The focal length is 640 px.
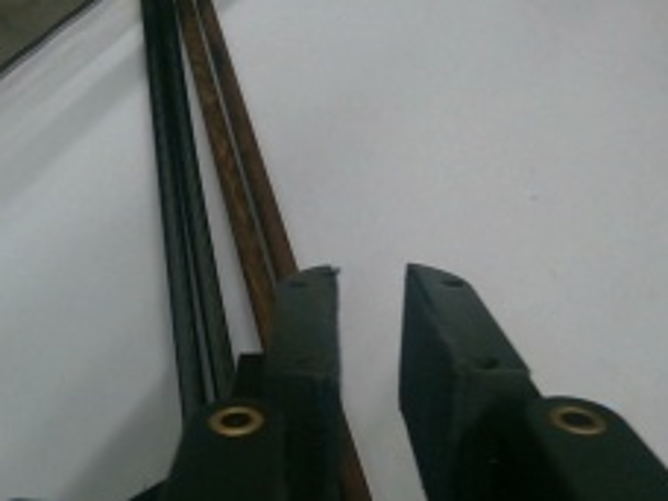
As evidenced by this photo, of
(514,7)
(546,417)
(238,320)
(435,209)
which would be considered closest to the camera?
(546,417)

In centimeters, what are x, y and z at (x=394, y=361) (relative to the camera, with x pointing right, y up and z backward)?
(1.4, -2.6, -14.6)

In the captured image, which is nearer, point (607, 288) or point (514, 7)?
point (607, 288)

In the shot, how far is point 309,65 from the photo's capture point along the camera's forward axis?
0.602 ft

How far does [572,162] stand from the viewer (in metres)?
0.178

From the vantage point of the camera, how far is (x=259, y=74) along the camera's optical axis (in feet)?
0.591

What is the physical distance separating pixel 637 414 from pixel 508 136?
8.0 cm

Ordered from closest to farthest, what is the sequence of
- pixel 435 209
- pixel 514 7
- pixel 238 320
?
pixel 238 320 → pixel 435 209 → pixel 514 7

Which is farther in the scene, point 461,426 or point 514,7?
point 514,7

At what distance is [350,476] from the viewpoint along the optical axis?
0.130 metres

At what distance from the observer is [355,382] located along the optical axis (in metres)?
0.143

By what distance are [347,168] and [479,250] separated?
0.131 ft

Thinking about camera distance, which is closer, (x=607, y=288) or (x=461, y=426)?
(x=461, y=426)

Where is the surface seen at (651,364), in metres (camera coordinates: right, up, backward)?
(0.076, -0.027, -0.153)

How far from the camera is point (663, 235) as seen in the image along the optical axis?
0.560 feet

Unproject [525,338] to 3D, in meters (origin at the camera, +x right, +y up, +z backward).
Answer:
(0.046, -0.021, -0.153)

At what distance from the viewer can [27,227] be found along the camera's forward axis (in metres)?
0.151

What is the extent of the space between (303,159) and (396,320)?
0.163ft

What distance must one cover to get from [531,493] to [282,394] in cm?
2.8

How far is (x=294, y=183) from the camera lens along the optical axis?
165mm

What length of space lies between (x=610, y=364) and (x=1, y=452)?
138mm

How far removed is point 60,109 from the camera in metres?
0.167

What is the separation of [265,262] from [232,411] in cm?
9.0
